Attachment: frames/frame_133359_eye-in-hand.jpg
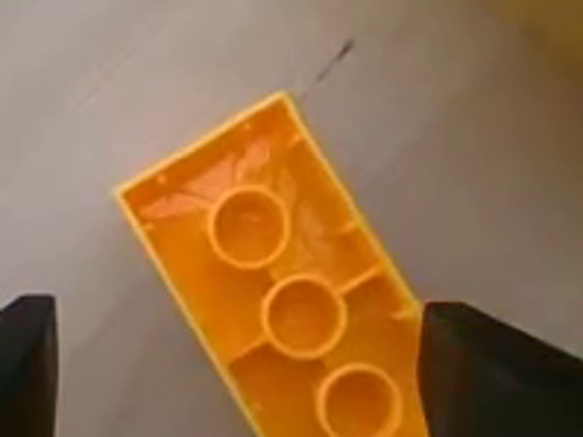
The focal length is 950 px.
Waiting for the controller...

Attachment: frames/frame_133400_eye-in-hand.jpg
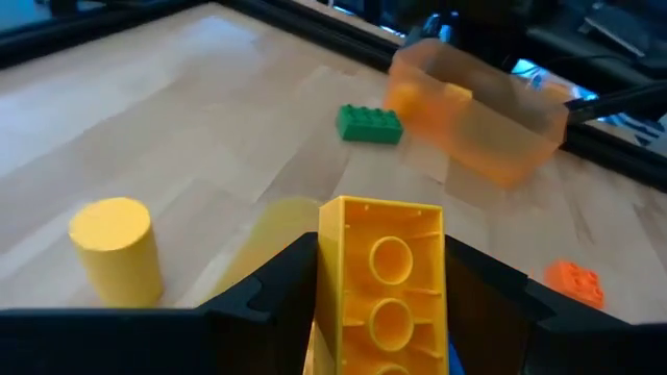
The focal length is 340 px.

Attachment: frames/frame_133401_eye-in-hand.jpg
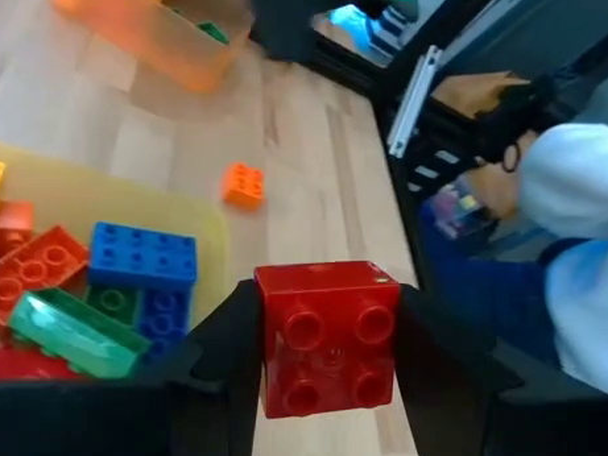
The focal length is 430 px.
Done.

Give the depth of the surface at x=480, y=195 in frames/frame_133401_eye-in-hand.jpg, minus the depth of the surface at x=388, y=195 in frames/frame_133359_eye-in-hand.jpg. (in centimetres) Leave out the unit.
96.2
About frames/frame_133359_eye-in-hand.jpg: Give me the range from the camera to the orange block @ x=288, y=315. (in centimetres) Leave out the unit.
14.9
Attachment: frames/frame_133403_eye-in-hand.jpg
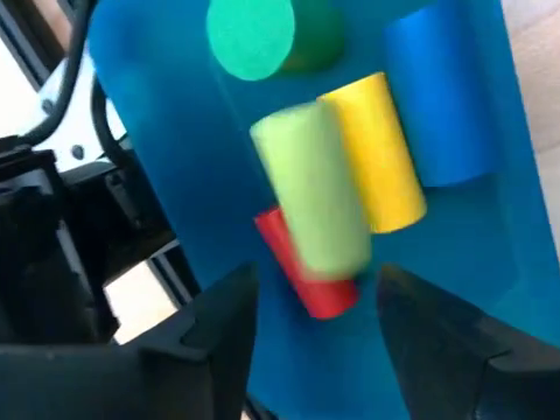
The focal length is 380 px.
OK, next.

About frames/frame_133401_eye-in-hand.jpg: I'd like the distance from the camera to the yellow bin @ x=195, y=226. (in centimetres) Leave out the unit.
28.2
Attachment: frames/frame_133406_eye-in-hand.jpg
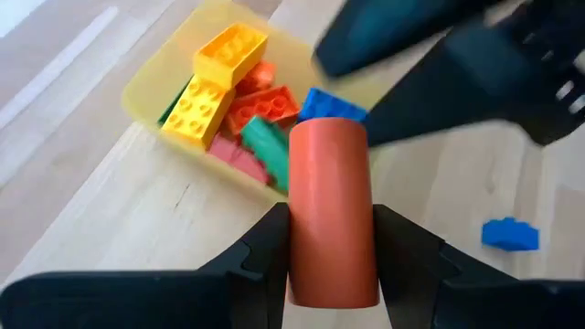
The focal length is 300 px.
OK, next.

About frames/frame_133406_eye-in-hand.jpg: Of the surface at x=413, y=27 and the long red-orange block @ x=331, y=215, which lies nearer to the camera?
surface at x=413, y=27
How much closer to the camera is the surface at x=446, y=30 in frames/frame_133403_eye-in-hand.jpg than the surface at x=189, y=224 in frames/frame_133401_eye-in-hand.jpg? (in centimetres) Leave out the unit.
15.2
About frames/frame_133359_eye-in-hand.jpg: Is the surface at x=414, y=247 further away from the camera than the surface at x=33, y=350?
yes
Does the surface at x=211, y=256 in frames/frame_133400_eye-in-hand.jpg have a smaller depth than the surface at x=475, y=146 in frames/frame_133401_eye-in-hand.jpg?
yes
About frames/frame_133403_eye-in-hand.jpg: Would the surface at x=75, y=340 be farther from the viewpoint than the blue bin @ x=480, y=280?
no
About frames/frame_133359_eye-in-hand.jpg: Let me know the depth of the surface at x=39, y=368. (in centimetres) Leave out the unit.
8.8
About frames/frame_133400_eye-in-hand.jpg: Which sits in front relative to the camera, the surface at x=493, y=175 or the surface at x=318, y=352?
surface at x=318, y=352
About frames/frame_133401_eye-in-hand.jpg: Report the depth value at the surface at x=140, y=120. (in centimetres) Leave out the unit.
36.8
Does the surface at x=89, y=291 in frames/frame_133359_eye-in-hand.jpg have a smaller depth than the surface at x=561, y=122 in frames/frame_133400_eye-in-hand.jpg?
yes
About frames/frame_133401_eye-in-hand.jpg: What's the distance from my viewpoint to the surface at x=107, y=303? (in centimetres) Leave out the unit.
24.6
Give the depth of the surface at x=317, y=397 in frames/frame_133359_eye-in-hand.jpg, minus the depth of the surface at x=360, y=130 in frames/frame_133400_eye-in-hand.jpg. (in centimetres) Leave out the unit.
-18.2
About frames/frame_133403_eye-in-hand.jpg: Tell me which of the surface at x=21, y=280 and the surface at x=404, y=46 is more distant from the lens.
surface at x=404, y=46
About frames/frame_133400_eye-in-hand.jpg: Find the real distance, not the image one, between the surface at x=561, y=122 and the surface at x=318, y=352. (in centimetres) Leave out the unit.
37.8
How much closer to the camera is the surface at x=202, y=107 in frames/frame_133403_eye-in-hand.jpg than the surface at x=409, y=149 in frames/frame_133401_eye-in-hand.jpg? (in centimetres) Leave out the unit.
53.0
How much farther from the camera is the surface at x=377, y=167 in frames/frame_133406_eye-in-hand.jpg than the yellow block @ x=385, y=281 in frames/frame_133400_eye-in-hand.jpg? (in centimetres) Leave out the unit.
20.9
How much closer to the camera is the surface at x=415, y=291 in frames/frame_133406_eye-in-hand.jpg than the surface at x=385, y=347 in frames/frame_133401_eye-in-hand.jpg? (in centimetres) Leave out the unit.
2.9
